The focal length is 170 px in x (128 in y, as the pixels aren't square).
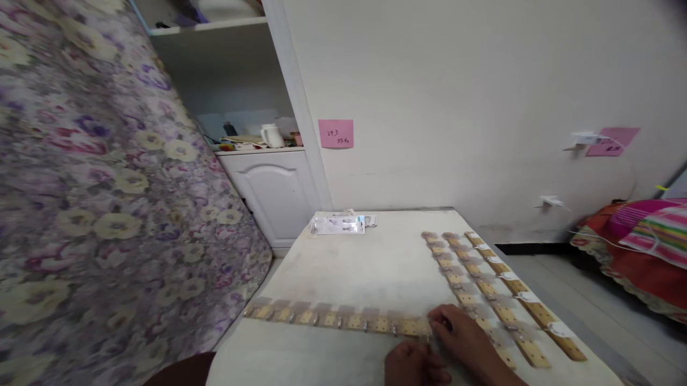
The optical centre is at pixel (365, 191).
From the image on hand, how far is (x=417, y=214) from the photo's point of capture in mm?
817

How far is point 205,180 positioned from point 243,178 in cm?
13.6

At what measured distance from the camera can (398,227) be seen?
716 mm

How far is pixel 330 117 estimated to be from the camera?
0.674 metres

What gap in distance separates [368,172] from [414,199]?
30.1 centimetres

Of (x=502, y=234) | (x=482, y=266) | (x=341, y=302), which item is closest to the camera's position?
(x=341, y=302)

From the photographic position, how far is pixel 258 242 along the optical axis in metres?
1.002

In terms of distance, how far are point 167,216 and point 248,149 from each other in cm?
45.6

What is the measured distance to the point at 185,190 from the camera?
701 mm

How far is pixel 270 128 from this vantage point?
0.783 meters

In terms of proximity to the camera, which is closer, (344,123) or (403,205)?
(344,123)

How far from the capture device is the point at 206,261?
2.563 feet

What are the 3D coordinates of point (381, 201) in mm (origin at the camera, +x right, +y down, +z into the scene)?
(79, 68, 881)

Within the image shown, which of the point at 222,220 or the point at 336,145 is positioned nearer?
the point at 336,145

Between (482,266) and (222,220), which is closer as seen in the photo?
(482,266)

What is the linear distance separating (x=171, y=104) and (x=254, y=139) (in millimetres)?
269

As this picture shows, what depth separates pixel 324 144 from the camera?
728mm

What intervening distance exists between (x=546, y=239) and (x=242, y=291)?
5.742 feet

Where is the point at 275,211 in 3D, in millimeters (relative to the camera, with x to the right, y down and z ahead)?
(-499, 146, 962)

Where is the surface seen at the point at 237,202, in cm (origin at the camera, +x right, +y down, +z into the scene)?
(-63.2, 7.1, 85.4)

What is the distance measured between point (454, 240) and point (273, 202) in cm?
87.0

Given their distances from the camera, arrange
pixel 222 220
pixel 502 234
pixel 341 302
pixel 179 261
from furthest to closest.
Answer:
pixel 502 234
pixel 222 220
pixel 179 261
pixel 341 302

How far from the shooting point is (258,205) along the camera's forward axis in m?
0.950
